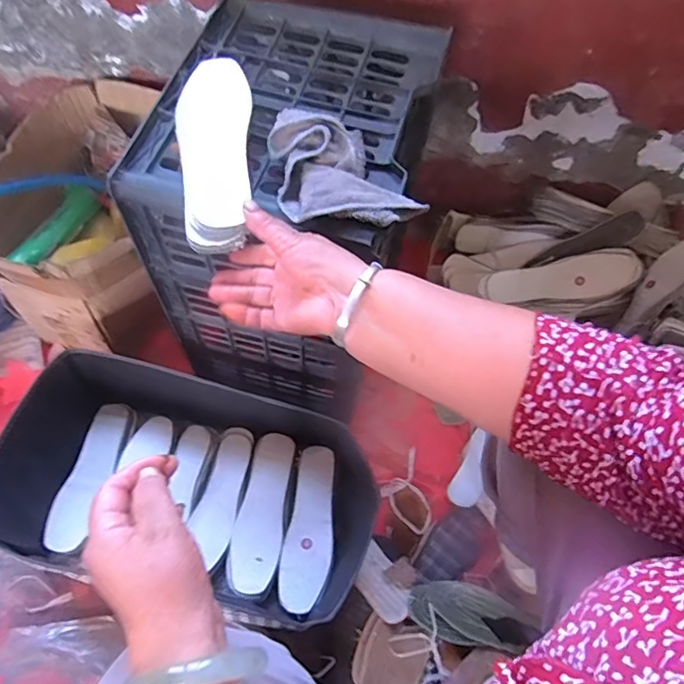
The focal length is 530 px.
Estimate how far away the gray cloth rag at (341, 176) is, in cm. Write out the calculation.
Opposite edges: (278, 206), (427, 206)
Actual size ≈ 13.7 cm
Size in the image = 427 - 278 = 149 px
Distance = focal length * actual size / size in the image = 530 * 13.7 / 149 = 48.7 cm
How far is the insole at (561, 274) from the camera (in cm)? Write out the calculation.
Opposite edges: (482, 294), (641, 262)
Actual size ≈ 27.4 cm
Size in the image = sqrt((641 - 482)^2 + (294 - 262)^2) = 162 px
Distance = focal length * actual size / size in the image = 530 * 27.4 / 162 = 89.6 cm
